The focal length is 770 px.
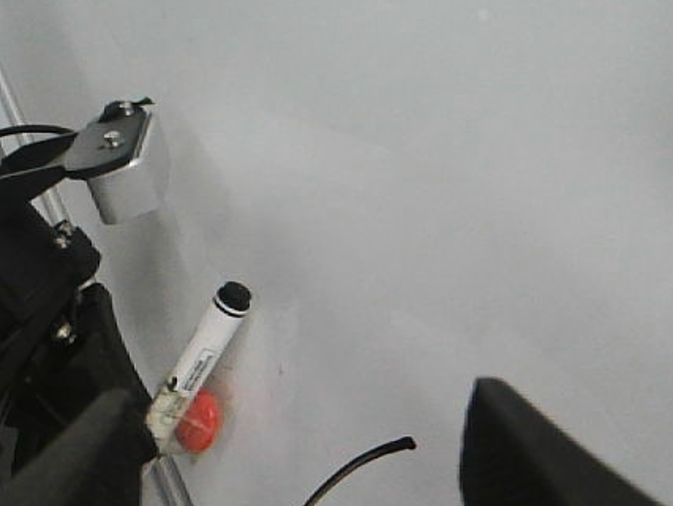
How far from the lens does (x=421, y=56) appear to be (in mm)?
238

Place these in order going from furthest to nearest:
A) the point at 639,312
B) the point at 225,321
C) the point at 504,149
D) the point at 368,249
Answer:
the point at 225,321, the point at 368,249, the point at 504,149, the point at 639,312

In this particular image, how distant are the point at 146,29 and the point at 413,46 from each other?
207mm

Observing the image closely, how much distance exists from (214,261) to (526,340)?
0.182 m

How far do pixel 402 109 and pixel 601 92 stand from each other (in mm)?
71

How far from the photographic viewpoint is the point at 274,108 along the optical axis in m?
0.306

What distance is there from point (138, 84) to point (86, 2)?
9.4 cm

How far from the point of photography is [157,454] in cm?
35.3

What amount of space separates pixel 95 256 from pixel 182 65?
0.353ft

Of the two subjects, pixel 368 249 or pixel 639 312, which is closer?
pixel 639 312

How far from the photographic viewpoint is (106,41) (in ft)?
1.450

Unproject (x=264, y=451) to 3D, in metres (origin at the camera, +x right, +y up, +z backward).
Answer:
(-0.031, -0.086, -0.339)

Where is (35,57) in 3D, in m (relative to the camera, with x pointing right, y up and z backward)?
(-0.218, 0.142, -0.553)

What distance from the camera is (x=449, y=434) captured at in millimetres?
246

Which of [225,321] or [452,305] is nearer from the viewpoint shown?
[452,305]

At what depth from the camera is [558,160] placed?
0.203 m

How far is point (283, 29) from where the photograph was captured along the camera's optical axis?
0.296 metres

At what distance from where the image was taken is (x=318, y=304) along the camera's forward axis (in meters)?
0.296

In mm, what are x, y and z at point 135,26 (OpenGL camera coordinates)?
(-108, 122, -409)

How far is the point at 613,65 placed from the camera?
188 millimetres

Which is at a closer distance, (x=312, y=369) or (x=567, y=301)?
(x=567, y=301)

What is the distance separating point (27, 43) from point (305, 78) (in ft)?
1.202

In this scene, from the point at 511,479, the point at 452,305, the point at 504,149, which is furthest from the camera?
the point at 452,305
